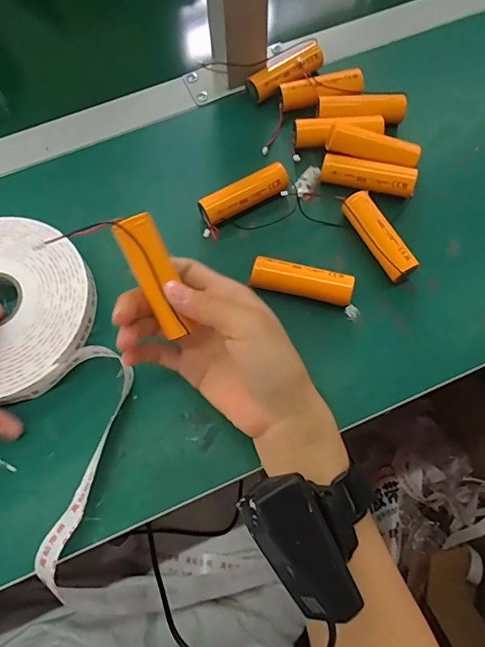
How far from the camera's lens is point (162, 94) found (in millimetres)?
404

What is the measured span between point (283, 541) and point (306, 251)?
0.214 meters

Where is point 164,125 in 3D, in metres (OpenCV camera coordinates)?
(-0.068, -0.171, 0.395)

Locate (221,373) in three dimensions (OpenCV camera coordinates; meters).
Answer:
(-0.012, 0.030, 0.276)

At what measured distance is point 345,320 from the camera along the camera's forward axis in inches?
13.05

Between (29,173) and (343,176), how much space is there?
25.8 centimetres

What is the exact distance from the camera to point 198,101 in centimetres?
40.5

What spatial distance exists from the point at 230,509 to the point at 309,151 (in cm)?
33.2

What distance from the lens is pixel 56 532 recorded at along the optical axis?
277 millimetres

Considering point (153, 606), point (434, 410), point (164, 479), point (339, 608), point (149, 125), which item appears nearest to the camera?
point (339, 608)

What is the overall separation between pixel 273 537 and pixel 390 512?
0.512 meters

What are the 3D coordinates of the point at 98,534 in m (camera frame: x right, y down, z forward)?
(-0.089, 0.131, 0.282)

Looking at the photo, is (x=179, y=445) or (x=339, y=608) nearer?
(x=339, y=608)

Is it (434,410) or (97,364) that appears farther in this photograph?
(434,410)

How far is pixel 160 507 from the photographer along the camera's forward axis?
0.947 ft

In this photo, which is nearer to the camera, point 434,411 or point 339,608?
point 339,608

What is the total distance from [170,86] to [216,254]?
0.561 feet

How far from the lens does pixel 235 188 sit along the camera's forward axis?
1.146 ft

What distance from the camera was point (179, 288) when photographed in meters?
0.250

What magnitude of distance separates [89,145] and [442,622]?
75.2cm

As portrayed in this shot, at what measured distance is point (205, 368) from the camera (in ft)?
0.920

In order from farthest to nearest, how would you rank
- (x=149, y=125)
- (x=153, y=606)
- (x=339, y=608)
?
(x=149, y=125)
(x=153, y=606)
(x=339, y=608)

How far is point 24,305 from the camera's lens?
1.045 feet
